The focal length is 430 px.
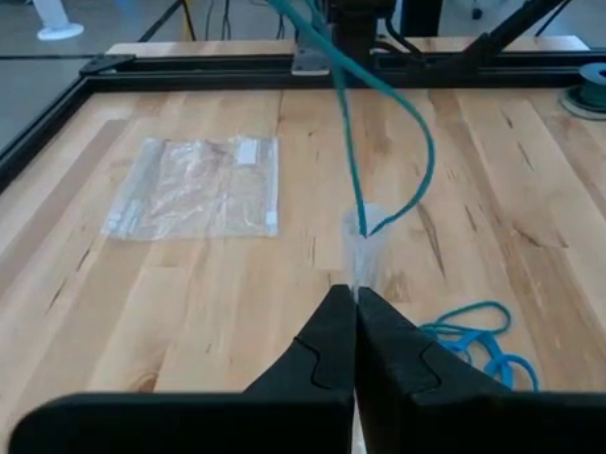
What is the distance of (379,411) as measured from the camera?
7.5 cm

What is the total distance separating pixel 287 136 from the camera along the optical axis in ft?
1.623

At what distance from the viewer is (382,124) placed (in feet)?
1.647

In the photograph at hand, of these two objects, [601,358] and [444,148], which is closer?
[601,358]

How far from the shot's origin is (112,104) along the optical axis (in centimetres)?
57.5

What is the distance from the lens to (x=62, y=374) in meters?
0.288

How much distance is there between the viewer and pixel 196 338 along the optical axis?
0.303 m

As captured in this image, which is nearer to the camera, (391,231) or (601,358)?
(601,358)

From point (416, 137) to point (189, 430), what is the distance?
47.9 centimetres

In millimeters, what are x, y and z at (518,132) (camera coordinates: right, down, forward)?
(244, -107, 477)

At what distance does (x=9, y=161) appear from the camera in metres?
0.466

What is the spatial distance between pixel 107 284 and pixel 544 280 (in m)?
0.344

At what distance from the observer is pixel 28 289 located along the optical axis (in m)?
0.346

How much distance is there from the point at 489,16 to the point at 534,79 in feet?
8.991

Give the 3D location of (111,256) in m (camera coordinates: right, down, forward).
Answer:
(-0.163, 0.025, 0.367)

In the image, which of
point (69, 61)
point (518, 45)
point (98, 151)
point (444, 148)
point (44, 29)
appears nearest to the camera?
point (444, 148)

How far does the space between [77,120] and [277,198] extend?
313 mm

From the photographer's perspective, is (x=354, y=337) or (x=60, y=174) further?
(x=60, y=174)

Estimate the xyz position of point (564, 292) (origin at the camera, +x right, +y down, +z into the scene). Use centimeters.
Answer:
(19.7, 4.9, 31.4)

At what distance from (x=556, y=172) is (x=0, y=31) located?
383.2cm

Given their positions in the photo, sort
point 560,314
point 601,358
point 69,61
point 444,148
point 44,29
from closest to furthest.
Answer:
point 601,358 < point 560,314 < point 444,148 < point 69,61 < point 44,29

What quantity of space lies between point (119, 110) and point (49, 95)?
6.808 ft

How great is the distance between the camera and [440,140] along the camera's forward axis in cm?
47.2
